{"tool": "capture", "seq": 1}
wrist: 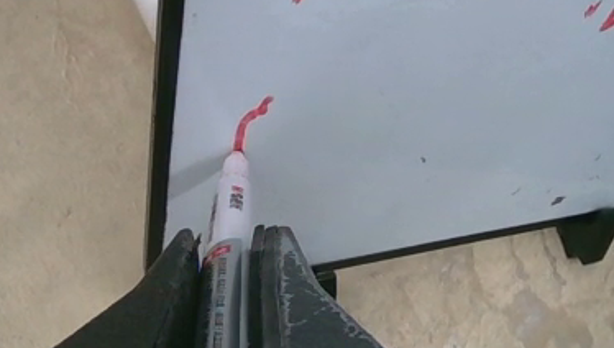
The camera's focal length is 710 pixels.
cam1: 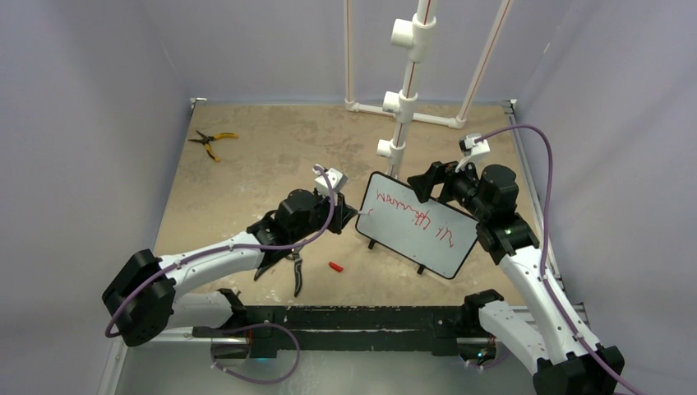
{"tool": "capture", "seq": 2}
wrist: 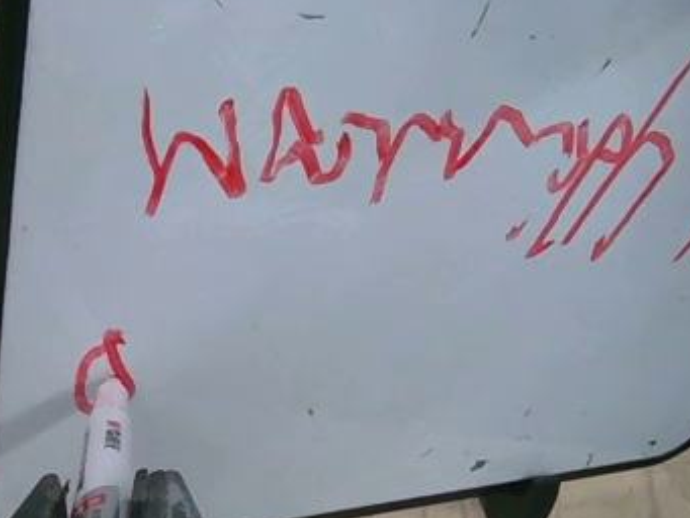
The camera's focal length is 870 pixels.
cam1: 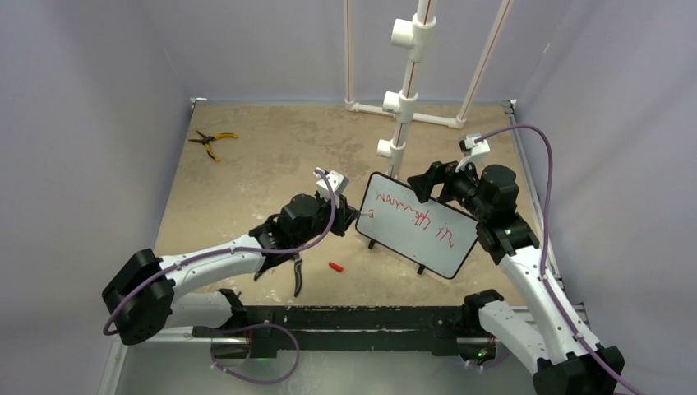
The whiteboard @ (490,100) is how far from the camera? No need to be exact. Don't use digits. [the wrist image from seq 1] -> ten inches
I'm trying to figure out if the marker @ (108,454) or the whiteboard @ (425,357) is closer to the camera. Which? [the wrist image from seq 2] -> the marker
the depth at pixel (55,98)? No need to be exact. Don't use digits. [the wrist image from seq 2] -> six inches
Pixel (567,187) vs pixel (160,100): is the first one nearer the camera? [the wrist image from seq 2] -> no
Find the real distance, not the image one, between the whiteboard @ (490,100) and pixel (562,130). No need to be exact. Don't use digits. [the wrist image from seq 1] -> two inches
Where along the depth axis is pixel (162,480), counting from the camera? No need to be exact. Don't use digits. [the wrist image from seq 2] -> five inches
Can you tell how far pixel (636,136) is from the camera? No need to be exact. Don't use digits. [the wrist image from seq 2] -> ten inches
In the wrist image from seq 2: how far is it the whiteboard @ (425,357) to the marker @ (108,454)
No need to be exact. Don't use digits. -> five inches
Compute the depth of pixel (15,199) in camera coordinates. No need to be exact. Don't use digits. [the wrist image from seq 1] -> eleven inches
